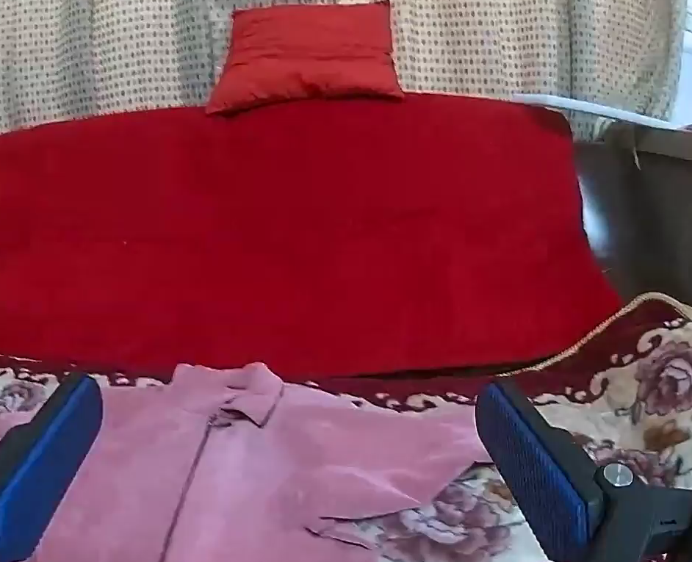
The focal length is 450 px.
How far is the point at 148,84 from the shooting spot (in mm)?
1069

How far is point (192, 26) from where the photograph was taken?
1.053 metres

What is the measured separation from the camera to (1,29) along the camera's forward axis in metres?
0.934

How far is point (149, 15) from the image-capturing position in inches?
40.09

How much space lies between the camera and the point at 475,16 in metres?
1.070

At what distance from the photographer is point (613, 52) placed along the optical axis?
111.4 cm

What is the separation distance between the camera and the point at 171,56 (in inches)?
41.79

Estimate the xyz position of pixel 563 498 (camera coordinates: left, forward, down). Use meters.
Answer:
(-0.044, 0.075, 0.044)

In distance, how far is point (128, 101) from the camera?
42.12 inches

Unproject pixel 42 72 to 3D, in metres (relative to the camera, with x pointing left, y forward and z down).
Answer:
(0.881, 1.002, -0.607)

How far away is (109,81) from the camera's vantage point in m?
1.047

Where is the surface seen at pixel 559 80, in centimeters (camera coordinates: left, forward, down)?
(-63.8, 111.3, -55.6)

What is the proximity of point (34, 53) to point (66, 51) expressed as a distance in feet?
0.381

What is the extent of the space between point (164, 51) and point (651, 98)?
1468 millimetres
